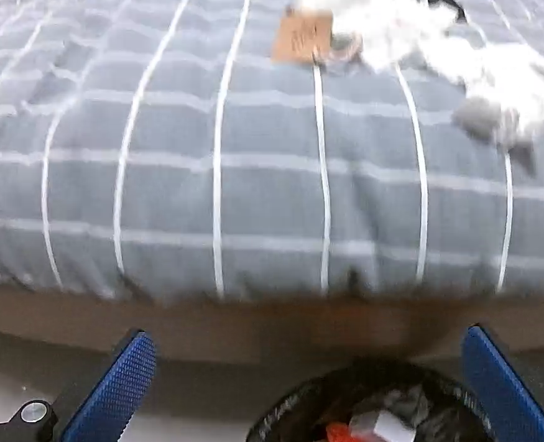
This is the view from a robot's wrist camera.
<question>Which is at less depth: the spot at pixel (133,372) or the spot at pixel (337,58)?
[A] the spot at pixel (133,372)
[B] the spot at pixel (337,58)</question>
<answer>[A] the spot at pixel (133,372)</answer>
<question>So is the spot at pixel (10,354) further from the camera than 1.1m, would you say?
[A] No
[B] Yes</question>
<answer>[A] No</answer>
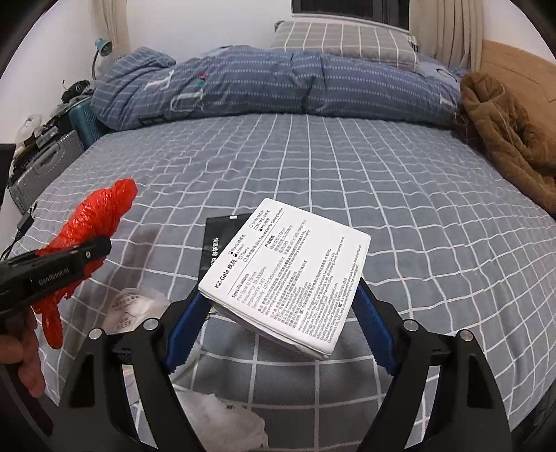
<question>Which is at less depth: the spot at pixel (385,202) or the spot at pixel (421,368)?
[A] the spot at pixel (421,368)
[B] the spot at pixel (385,202)</question>
<answer>[A] the spot at pixel (421,368)</answer>
<question>So is the spot at pixel (417,378) further from the camera than 0.098m, would you say?
[A] Yes
[B] No</question>
<answer>[B] No</answer>
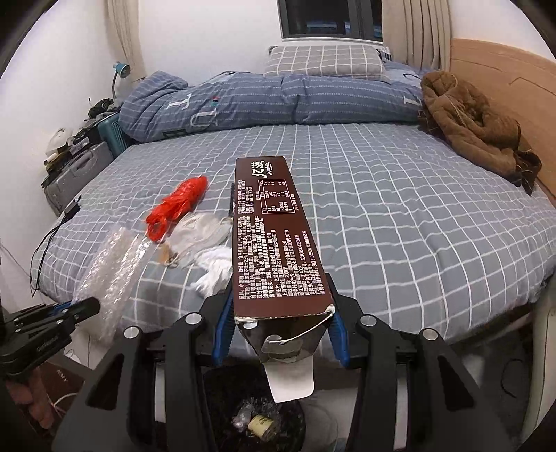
<question>Which is at less depth: the spot at pixel (116,307) or the spot at pixel (295,267)?
[A] the spot at pixel (295,267)
[B] the spot at pixel (116,307)</question>
<answer>[A] the spot at pixel (295,267)</answer>
<question>So is the spot at pixel (307,314) further from the camera than 0.1m, would you say?
[A] Yes
[B] No</question>
<answer>[B] No</answer>
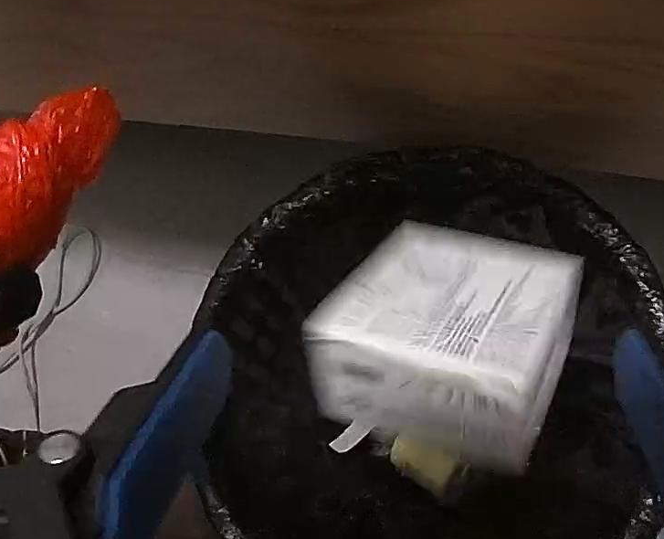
<question>Which is at less depth: the spot at pixel (342,262) or the spot at pixel (83,183)?
[A] the spot at pixel (83,183)
[B] the spot at pixel (342,262)</question>
<answer>[A] the spot at pixel (83,183)</answer>
<question>So is the spot at pixel (289,406) further from the camera than 0.2m, would you say?
[A] No
[B] Yes</question>
<answer>[B] Yes</answer>
